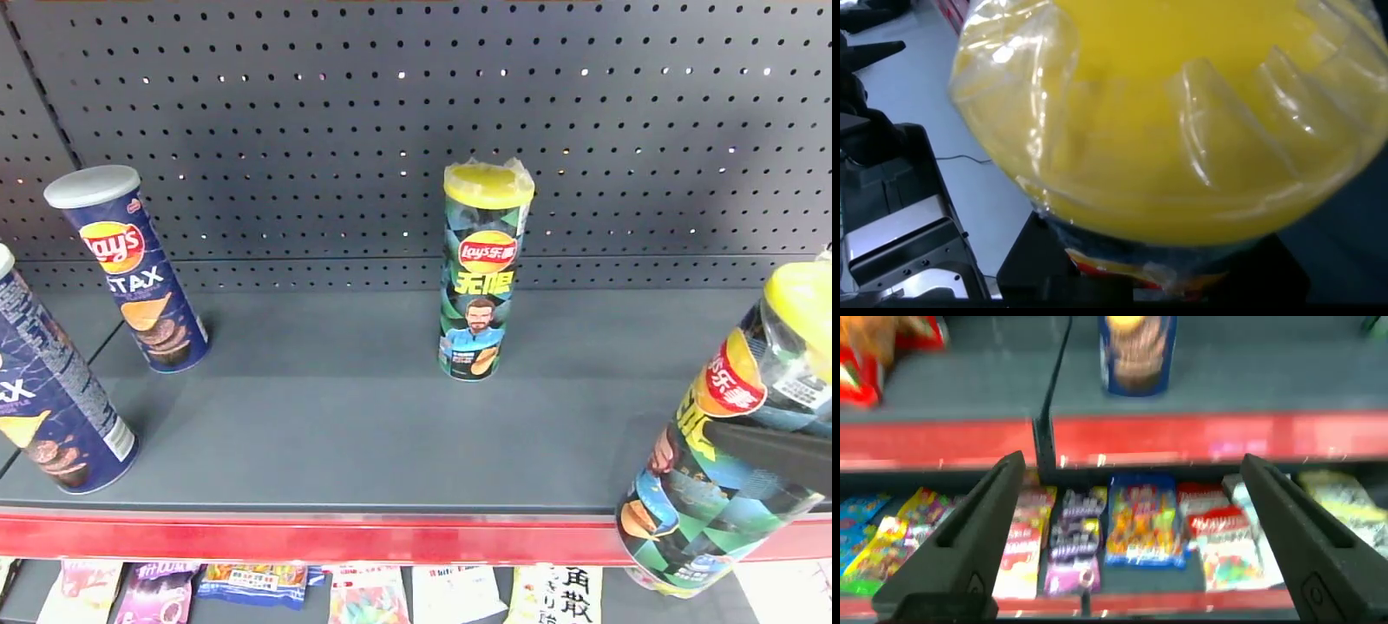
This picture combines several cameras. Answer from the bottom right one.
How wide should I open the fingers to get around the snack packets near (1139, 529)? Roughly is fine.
Approximately 157 mm.
